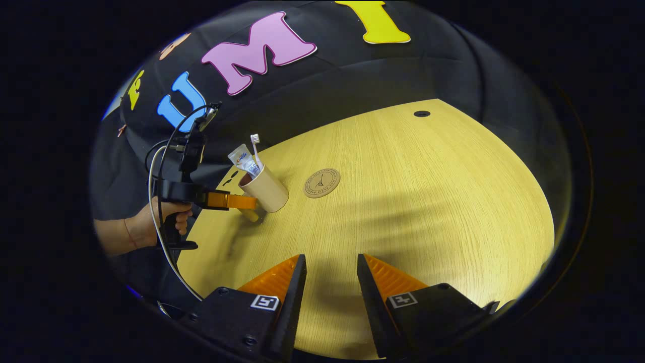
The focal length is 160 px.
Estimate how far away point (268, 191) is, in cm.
33.0
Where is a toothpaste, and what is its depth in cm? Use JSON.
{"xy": [240, 158], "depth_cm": 29.1}
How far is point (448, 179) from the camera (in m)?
0.210
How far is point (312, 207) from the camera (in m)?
0.317
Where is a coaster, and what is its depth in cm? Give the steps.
Location: (321, 183)
Opposite edges: (304, 191), (339, 174)
Size in the image = √((339 - 304)² + (191 - 174)²) = 39 px
Actual size ≈ 9.0 cm
Distance from the camera = focal length × actual size / size in the image = 160 × 9.0 / 39 = 36.9 cm
